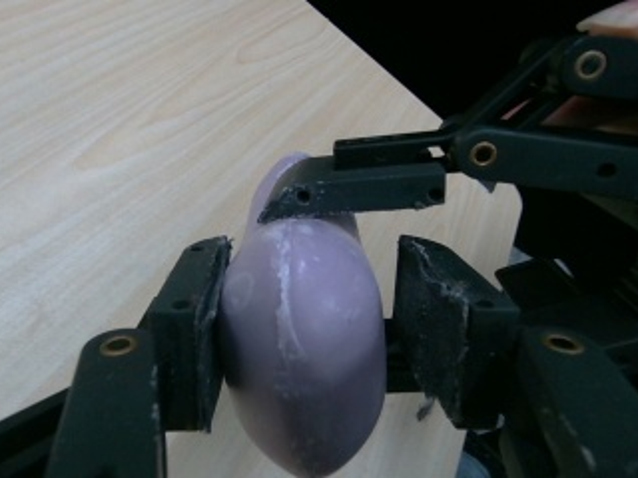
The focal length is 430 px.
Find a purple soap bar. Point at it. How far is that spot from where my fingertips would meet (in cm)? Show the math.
Where the fingertips would meet: pixel (318, 267), depth ≈ 11.4 cm
Purple soap bar: pixel (300, 321), depth ≈ 7.1 cm
Forward = object depth - fingertip depth = 7.1 - 11.4 = -4.3 cm
Right of the fingertips ≈ -0.7 cm
Down from the fingertips ≈ 0.6 cm
Straight-line distance = √(forward² + right² + down²) = √((-4.3)² + (-0.7)² + 0.6²) = 4.4 cm
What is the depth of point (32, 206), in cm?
20.1
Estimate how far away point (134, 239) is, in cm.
21.5
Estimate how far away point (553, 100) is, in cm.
9.1
